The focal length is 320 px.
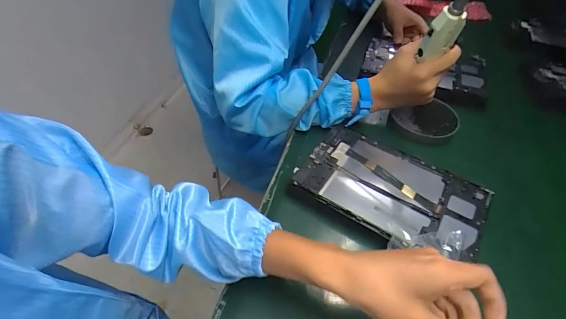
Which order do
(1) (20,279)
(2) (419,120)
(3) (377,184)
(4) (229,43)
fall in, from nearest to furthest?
(1) (20,279) < (3) (377,184) < (4) (229,43) < (2) (419,120)

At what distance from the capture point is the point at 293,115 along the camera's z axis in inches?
20.92

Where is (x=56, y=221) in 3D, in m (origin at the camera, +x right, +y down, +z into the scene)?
(-0.181, 0.050, 0.255)

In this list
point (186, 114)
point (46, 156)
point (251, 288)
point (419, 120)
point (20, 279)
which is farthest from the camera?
point (186, 114)

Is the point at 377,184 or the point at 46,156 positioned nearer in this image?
the point at 46,156

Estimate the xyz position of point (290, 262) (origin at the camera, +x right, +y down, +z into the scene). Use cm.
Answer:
(0.7, 9.5, 29.4)

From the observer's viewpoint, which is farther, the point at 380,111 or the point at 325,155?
the point at 380,111

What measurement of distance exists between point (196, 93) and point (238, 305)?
541 millimetres

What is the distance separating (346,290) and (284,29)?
16.85 inches

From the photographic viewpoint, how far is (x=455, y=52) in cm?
46.9

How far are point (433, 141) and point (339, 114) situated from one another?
0.165 metres

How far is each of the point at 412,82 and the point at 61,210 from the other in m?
0.467

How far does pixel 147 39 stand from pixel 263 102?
117.1 centimetres

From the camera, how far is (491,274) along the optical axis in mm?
254

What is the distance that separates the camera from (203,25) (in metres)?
0.632

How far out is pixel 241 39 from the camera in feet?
1.621

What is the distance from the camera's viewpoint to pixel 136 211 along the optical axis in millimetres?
317

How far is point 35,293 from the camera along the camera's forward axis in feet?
0.742

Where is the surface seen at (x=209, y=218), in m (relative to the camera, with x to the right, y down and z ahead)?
(-0.073, 0.059, 0.317)

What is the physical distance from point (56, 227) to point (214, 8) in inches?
17.20

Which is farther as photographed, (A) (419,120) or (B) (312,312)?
(A) (419,120)

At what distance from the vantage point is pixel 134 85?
1.674 meters

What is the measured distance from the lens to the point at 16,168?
0.223 m
